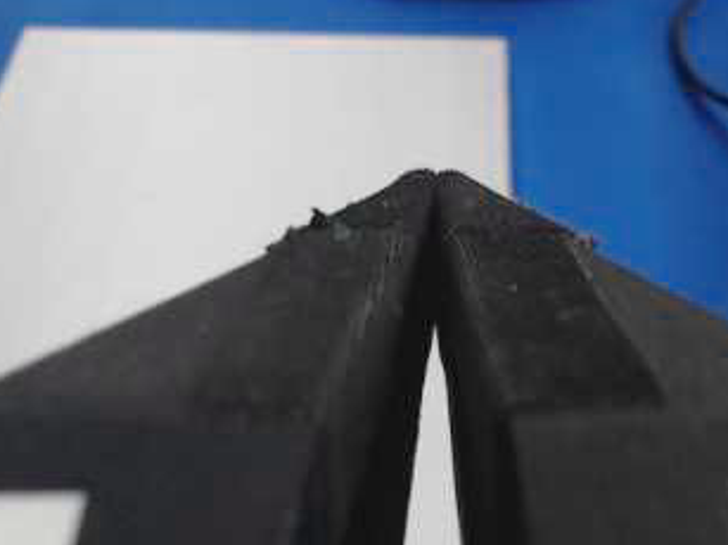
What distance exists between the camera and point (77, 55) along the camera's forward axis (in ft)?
2.216

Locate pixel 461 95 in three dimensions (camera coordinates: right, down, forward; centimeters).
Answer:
(4.2, -7.6, 64.6)

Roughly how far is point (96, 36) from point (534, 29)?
0.202m

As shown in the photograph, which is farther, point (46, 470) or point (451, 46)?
point (451, 46)

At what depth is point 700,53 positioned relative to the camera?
26.55 inches

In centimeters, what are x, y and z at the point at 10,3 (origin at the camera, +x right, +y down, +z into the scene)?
(-16.9, -12.9, 72.0)

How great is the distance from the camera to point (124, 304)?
0.534m

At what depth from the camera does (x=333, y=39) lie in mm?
688

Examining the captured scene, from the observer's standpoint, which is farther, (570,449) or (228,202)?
(228,202)

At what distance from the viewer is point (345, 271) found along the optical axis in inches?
4.50

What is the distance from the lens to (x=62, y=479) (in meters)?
0.077

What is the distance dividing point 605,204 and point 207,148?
0.162 metres

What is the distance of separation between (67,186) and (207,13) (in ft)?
0.499

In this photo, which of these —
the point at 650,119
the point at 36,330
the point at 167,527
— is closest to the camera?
the point at 167,527

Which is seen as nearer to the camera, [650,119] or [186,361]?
[186,361]

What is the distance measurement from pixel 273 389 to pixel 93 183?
521 millimetres

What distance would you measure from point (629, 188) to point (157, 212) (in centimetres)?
18.4

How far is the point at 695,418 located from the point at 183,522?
27 millimetres

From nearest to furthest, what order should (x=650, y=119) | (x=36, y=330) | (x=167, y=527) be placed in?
(x=167, y=527), (x=36, y=330), (x=650, y=119)

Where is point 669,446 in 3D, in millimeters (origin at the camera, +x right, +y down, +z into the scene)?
(16, 9, 77)

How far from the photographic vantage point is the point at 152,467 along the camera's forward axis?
0.077 metres

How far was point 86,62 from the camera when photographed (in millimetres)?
671

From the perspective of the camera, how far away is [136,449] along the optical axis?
3.08 inches
